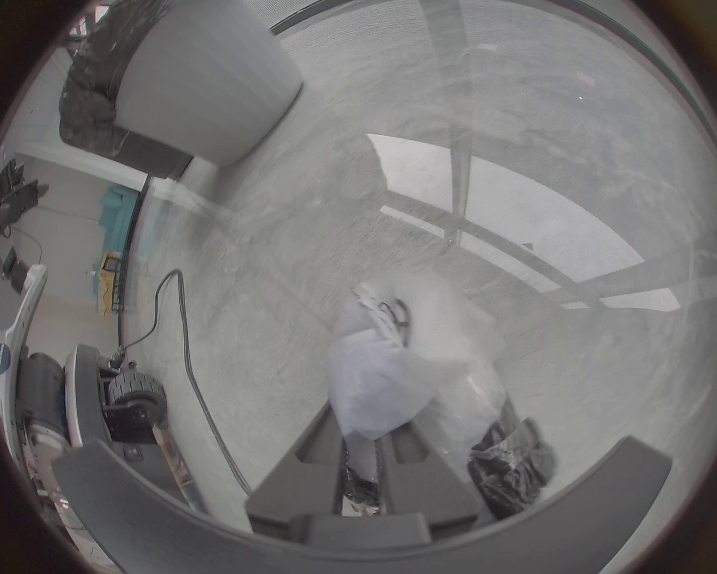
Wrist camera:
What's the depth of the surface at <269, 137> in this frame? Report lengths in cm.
20 cm
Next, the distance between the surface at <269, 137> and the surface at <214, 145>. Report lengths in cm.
7 cm
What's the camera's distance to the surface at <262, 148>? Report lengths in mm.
204 mm
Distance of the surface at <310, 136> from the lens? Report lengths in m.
0.18 m
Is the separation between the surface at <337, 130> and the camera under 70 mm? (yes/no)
no
